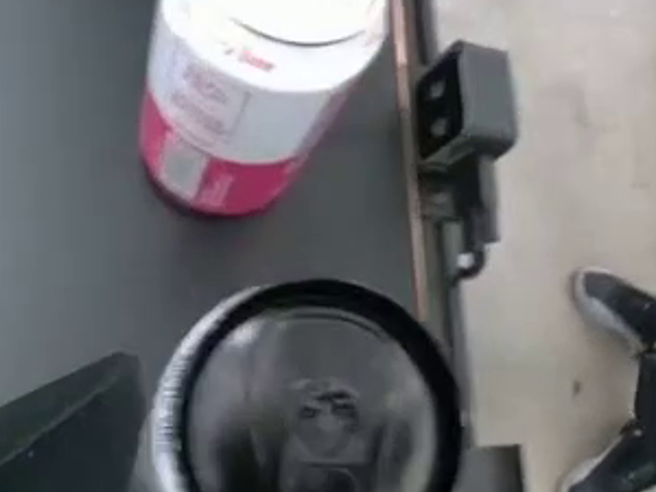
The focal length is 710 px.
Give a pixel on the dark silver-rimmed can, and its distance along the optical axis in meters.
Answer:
(305,431), 0.112 meters

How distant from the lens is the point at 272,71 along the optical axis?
19.3 centimetres

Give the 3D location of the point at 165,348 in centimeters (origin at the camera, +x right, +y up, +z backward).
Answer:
(-6.1, -3.9, -26.5)

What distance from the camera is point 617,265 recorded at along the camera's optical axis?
1.385m

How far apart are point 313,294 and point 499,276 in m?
1.213

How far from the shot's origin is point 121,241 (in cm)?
27.1

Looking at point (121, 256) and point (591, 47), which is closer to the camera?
point (121, 256)

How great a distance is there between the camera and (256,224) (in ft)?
0.956

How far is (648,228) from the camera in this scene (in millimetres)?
1438

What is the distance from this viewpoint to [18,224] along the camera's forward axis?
0.857ft

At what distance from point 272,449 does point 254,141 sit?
0.131 meters

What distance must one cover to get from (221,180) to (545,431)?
3.721ft

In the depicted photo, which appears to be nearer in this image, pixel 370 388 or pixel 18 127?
pixel 370 388

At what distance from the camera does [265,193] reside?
269 mm

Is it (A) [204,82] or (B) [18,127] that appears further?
(B) [18,127]

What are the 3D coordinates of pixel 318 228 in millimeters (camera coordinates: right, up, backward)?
(-4, 7, -300)

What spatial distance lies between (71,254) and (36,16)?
100 millimetres

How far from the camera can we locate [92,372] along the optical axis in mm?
96
